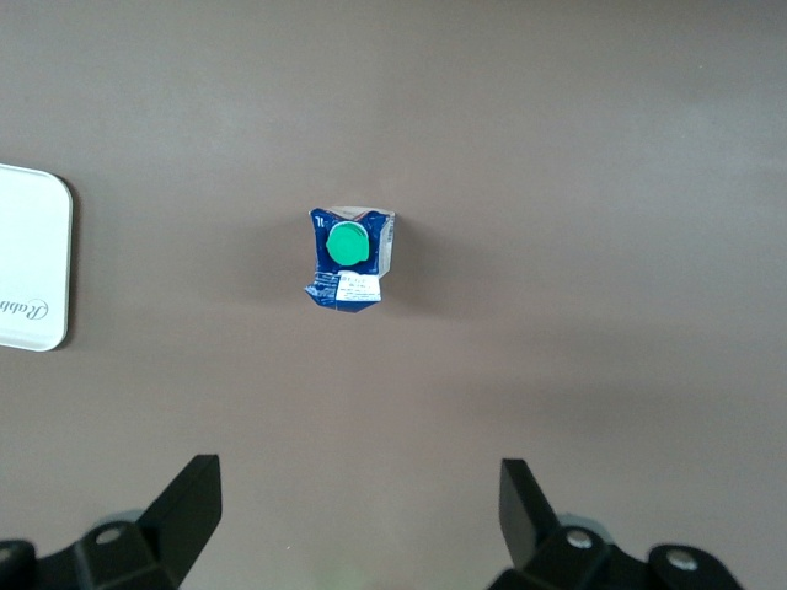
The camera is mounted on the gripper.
width across the green cap: 3.2 cm
